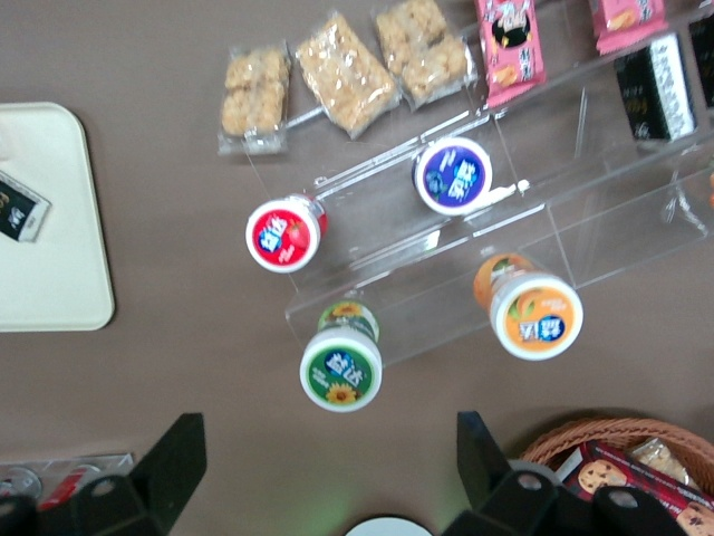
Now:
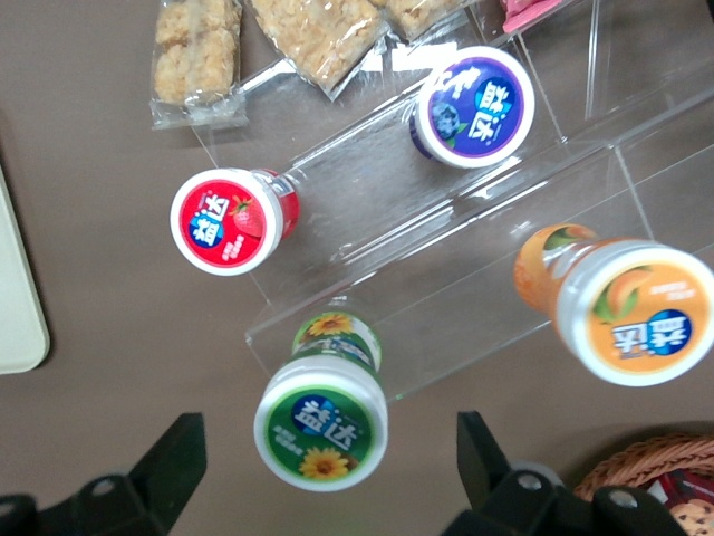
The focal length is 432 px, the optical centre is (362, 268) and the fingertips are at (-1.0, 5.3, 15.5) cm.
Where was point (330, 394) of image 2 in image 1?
[349, 350]
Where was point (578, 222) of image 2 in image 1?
[520, 253]
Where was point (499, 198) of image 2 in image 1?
[469, 231]
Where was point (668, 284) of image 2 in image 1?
[551, 300]
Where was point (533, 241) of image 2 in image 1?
[487, 265]
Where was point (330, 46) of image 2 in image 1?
[358, 105]
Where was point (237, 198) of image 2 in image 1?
[292, 221]
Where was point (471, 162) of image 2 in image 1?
[448, 211]
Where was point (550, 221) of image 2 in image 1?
[502, 250]
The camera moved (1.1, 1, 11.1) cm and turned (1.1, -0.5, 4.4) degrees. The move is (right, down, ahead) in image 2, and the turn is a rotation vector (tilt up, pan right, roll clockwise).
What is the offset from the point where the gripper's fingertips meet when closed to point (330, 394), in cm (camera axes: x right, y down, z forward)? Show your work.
In image 1: (349, 350)
Lens distortion: small
Without the rotation = (349, 350) rotated by (-1.1, 0.5, -4.4) degrees = (359, 359)
Shift in y = 359 - 394 = -35 px
Pixels from centre = 359 - 268 = 91 px
Depth = (focal length × move down - pixels from centre × move ahead) / shift = (432 × 1 - 91 × 11.1) / (-35) = (432 - 1010.1) / (-35) = -578.1 / (-35) = 16.5 cm
Right of the camera = (x - centre x) × depth / focal length = (330 - 362) × 16.5 / 432 = -1.2 cm
Down from the camera = (y - centre y) × depth / focal length = (394 - 268) × 16.5 / 432 = 4.8 cm
Offset = (right, down, depth) - fingertips = (-1.2, 4.8, 16.5) - (-1.0, 5.3, 15.5) = (-0.2, -0.5, 1.0) cm
Would closing now pinch that exact spot? maybe
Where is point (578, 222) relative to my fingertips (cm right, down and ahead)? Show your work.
In image 1: (520, 253)
Lens distortion: small
Without the rotation = (520, 253) rotated by (-1.1, 0.5, -4.4) degrees = (523, 249)
Shift in x = 523 - 578 = -55 px
Pixels from centre = 523 - 362 = 161 px
Depth = (focal length × move right - pixels from centre × move ahead) / shift = (432 × 1.1 - 161 × 11.1) / (-55) = (475.2 - 1787.1) / (-55) = -1311.9 / (-55) = 23.9 cm
Right of the camera = (x - centre x) × depth / focal length = (578 - 362) × 23.9 / 432 = 11.9 cm
Down from the camera = (y - centre y) × depth / focal length = (222 - 268) × 23.9 / 432 = -2.5 cm
Offset = (right, down, depth) - fingertips = (11.9, -2.5, 23.9) - (-1.0, 5.3, 15.5) = (12.9, -7.8, 8.4) cm
Would closing now pinch that exact spot? no
